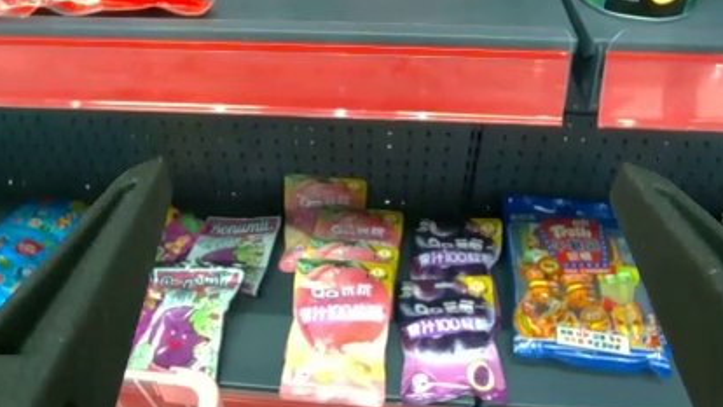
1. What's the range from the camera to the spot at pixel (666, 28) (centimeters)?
Somewhere near 31.3 cm.
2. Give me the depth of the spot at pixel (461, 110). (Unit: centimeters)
Around 31.4 cm.
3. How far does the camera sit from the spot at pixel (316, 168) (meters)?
The spot at pixel (316, 168) sits about 0.759 m away.
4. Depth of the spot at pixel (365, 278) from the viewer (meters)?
The camera is 0.655 m from the spot at pixel (365, 278).
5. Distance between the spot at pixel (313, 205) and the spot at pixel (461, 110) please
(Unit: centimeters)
It's about 48.5 cm.
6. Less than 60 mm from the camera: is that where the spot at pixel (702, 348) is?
no
